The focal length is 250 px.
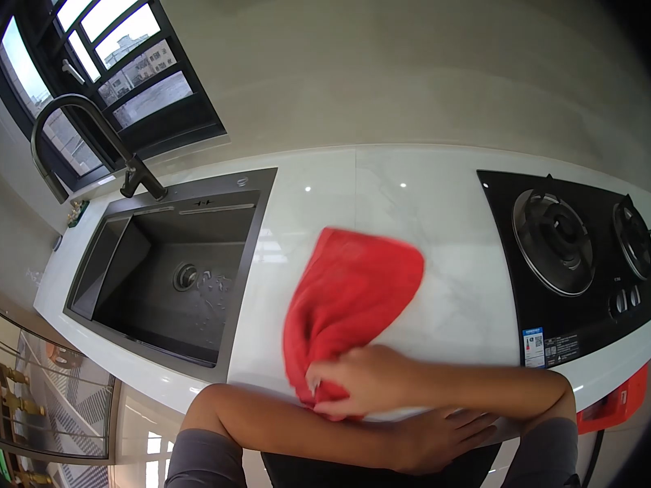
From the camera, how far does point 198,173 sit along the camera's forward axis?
0.62 m

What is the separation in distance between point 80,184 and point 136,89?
0.86 metres

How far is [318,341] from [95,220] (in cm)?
102.9

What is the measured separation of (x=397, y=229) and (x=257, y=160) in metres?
0.39

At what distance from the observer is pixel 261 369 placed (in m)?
0.32

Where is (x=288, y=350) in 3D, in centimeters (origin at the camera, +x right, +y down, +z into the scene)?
(-4.6, 13.8, 30.0)

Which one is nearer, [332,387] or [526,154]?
[332,387]

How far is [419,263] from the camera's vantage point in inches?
13.92

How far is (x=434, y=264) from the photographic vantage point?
1.204ft

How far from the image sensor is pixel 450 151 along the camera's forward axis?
495 mm

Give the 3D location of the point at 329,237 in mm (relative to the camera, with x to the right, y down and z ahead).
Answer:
(6, -11, 404)

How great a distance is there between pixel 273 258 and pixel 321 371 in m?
0.23

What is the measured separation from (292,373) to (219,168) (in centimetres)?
55.1

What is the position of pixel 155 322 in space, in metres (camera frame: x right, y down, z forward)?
(-0.572, 0.266, 0.671)

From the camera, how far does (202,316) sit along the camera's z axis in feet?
2.14

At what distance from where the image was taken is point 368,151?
1.728 feet

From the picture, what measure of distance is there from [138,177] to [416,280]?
68.3cm

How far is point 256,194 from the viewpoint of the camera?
53.7 centimetres

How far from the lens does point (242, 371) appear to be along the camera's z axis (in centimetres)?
32.6
